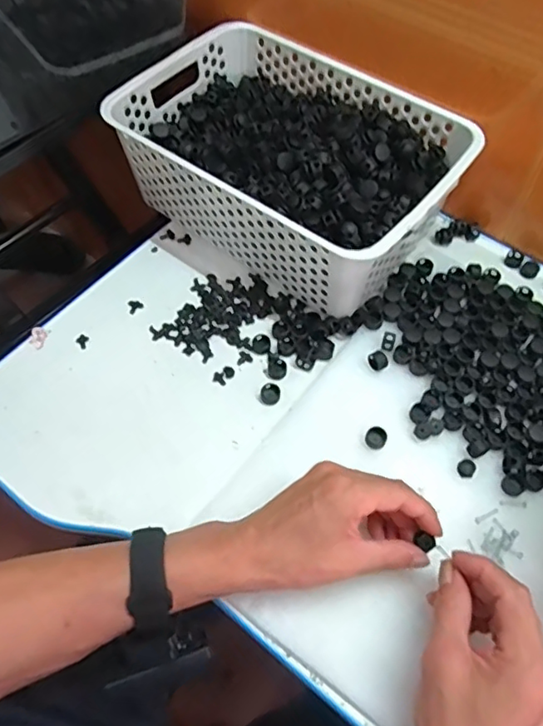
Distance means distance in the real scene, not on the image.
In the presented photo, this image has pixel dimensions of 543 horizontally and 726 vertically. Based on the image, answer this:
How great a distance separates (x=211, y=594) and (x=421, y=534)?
0.148m

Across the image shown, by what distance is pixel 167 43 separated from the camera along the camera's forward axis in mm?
579

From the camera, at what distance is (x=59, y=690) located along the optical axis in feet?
1.484

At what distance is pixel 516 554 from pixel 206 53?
555 millimetres

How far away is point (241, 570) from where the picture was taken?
0.367 m

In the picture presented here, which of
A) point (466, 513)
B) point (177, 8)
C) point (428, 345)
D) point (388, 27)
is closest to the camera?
point (466, 513)

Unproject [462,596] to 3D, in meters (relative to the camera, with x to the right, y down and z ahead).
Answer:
(0.120, 0.146, 0.358)

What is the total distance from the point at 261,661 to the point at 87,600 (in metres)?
0.737

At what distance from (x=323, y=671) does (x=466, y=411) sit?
0.749 ft

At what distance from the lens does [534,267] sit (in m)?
0.568

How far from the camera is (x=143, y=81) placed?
0.553m

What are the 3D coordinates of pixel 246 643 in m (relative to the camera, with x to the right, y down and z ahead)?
(-0.043, 0.480, 0.983)

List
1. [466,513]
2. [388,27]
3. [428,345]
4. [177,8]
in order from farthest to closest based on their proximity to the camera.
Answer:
[388,27]
[177,8]
[428,345]
[466,513]

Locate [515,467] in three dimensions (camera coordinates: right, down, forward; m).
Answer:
(0.193, 0.082, 0.450)

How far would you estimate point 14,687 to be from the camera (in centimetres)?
35.0

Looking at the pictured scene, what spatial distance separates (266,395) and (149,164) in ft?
0.805

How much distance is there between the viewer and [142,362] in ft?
1.704

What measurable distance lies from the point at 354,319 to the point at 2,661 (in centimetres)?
37.2

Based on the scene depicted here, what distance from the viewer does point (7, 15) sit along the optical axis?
1.669ft

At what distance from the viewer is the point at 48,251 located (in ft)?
4.586

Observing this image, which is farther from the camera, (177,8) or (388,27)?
(388,27)

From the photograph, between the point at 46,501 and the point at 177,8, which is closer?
the point at 46,501

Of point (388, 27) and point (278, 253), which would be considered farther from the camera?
point (388, 27)
